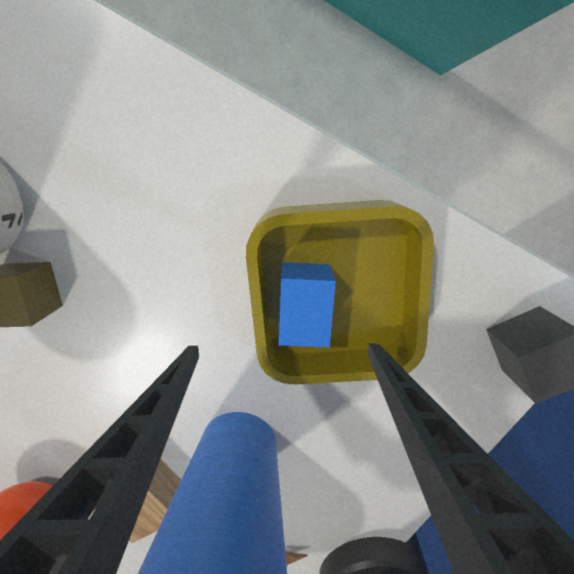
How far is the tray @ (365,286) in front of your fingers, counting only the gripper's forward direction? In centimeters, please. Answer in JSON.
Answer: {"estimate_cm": 7.2}
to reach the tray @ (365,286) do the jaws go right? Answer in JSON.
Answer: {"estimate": true}
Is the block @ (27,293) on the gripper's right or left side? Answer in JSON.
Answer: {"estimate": "left"}
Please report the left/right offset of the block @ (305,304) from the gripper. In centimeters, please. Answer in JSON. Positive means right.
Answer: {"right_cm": 1.1}
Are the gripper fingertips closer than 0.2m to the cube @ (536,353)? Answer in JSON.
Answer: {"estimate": true}
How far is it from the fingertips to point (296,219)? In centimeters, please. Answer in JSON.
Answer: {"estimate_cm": 6.5}
